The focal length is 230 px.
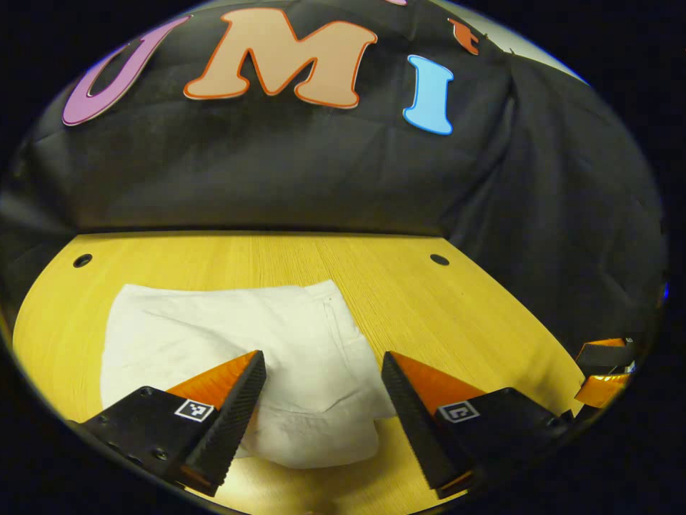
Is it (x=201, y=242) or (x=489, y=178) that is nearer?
(x=201, y=242)

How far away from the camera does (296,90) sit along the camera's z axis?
0.952 ft

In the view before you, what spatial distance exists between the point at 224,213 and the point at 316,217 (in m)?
0.205

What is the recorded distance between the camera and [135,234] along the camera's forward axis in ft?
1.197

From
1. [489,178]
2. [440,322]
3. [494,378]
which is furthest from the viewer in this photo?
[489,178]

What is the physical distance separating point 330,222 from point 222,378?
46.3 cm

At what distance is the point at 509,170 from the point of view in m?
0.428

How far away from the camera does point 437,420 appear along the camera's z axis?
6.4 centimetres

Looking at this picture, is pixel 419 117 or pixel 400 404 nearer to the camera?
pixel 400 404

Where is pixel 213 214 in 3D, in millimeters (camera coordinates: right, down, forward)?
(-270, -104, 417)

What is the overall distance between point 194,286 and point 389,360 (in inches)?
12.08

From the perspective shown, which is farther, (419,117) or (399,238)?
(399,238)

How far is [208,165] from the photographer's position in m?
0.338

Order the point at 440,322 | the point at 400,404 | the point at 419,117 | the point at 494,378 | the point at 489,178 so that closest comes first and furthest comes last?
the point at 400,404 < the point at 494,378 < the point at 440,322 < the point at 419,117 < the point at 489,178

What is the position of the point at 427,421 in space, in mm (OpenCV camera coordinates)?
(37, 76, 66)

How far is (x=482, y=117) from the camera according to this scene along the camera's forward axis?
382mm

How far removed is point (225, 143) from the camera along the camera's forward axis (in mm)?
320

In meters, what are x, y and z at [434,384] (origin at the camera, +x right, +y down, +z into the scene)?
(0.050, 0.075, 0.097)

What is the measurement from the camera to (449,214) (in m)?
0.586

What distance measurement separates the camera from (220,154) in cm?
33.2

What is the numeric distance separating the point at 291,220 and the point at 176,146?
12.18 inches

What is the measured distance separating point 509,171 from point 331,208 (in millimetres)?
478

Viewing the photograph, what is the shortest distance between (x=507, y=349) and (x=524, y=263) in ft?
1.604
